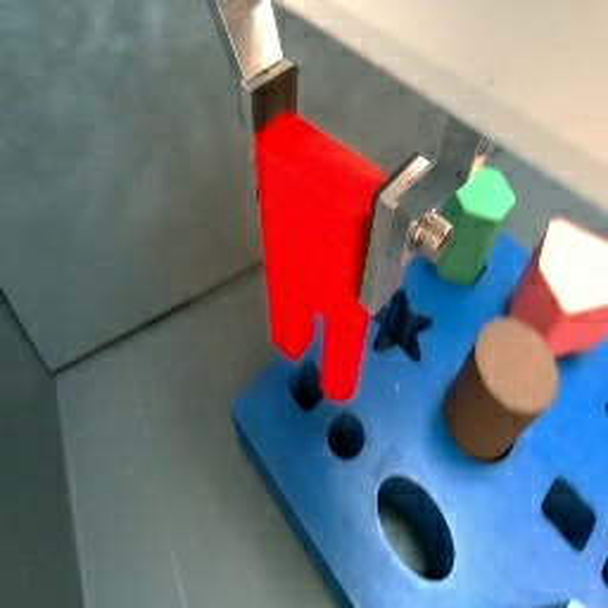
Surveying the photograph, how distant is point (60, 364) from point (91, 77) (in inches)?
6.53

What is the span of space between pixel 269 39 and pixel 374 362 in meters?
0.16

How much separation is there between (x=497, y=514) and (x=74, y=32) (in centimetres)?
36.3

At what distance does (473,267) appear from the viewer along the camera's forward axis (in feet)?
0.85

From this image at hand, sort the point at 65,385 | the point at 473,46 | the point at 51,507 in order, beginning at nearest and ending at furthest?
1. the point at 473,46
2. the point at 51,507
3. the point at 65,385

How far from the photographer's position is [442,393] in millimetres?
232

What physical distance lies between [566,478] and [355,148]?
0.26 metres

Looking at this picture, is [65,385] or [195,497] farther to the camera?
[65,385]

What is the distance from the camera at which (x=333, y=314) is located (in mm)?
153

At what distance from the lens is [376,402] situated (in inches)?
9.00

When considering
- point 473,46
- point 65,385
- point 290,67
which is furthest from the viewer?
point 65,385

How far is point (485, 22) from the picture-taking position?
0.06 metres

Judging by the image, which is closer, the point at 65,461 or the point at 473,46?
the point at 473,46

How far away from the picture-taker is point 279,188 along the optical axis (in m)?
0.14

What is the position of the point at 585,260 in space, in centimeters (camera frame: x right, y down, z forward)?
(16.7, -2.0, 21.4)

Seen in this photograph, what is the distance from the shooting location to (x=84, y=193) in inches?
11.10

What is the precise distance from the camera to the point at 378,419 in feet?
0.73

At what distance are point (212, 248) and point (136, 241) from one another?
0.200ft

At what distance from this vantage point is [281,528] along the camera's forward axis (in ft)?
0.79

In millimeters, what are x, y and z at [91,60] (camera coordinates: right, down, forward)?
(-152, -137, 272)

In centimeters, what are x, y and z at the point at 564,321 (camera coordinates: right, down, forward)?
(14.8, 0.6, 20.4)

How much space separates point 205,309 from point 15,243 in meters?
0.14

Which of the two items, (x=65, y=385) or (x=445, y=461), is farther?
(x=65, y=385)
